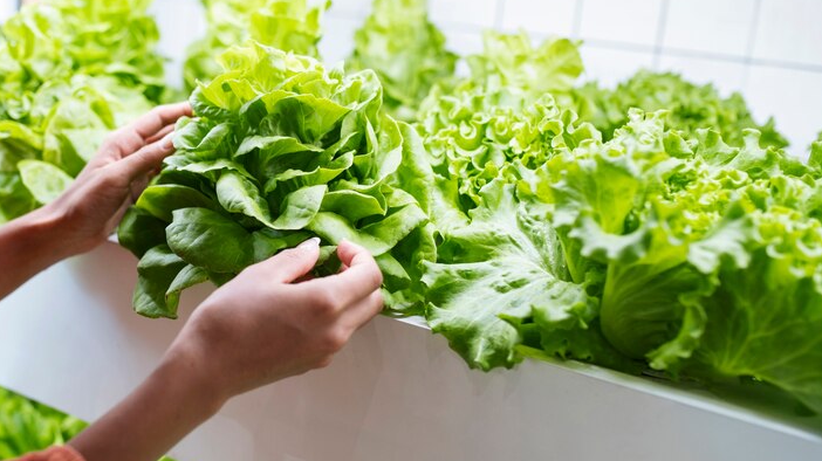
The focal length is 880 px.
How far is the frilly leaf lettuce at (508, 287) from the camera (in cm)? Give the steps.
Opposite edges: (489, 183), (565, 332)
Real size ≈ 15.5 cm
Size in the image = √((565 - 489)² + (332 - 183)²) = 167 px
Depth = focal length · real size / size in the image = 880 · 15.5 / 167 = 81.7 cm
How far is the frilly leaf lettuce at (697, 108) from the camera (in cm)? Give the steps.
Opposite edges: (583, 110), (773, 120)
Real size ≈ 26.6 cm
Size in the image = √((773 - 583)² + (120 - 110)²) = 190 px
Depth = focal length · real size / size in the image = 880 · 26.6 / 190 = 123.2 cm
